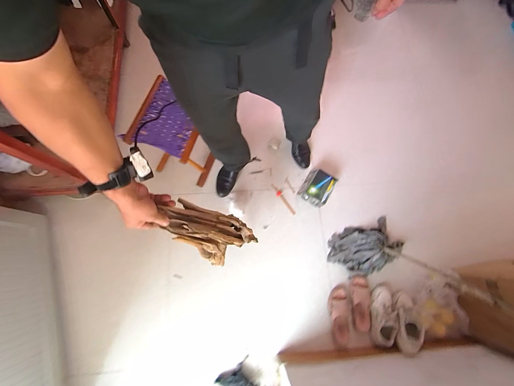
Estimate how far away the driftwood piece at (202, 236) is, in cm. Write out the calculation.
Endpoints: (159, 206), (257, 241)
Real size ≈ 34.0 cm
Apparent size = √((257 - 159)² + (241 - 206)²) = 104 px
Focal length ≈ 230 px
Distance = focal length × real size / apparent size = 230 × 34.0 / 104 = 75.2 cm
